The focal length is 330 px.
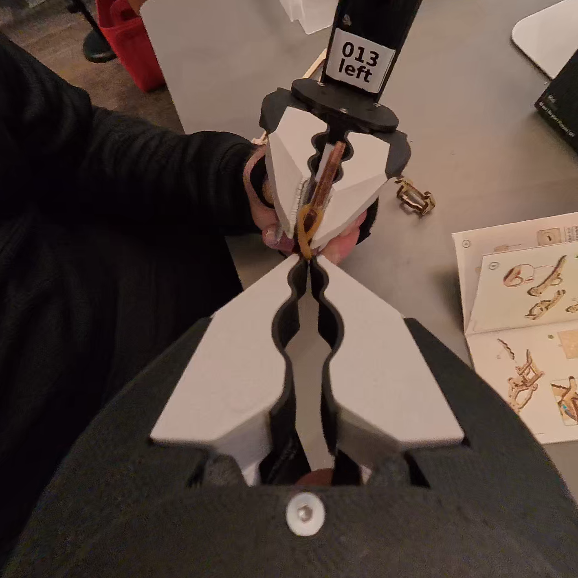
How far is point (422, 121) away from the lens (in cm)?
35.1

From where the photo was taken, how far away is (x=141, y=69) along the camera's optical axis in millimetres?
1379

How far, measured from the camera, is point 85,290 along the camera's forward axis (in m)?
0.308

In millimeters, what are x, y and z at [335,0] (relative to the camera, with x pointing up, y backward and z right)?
(359, -402, 61)

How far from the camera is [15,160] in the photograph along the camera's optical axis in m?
0.264

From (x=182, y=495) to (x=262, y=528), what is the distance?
1.4cm

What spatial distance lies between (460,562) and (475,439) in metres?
0.024

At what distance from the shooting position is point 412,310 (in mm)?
288

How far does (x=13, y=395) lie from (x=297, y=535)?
26.4 cm

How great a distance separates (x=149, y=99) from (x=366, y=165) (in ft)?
5.460

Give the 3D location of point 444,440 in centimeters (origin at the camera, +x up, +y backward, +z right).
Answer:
(-2.9, -6.2, 3.1)

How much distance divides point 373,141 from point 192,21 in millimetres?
473

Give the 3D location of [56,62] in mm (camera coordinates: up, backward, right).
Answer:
(1127, -1708, -1141)

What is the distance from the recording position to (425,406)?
0.225ft

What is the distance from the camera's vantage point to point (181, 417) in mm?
69

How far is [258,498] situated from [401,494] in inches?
0.88

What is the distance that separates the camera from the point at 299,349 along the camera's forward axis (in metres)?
0.298

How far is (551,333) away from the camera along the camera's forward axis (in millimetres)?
255
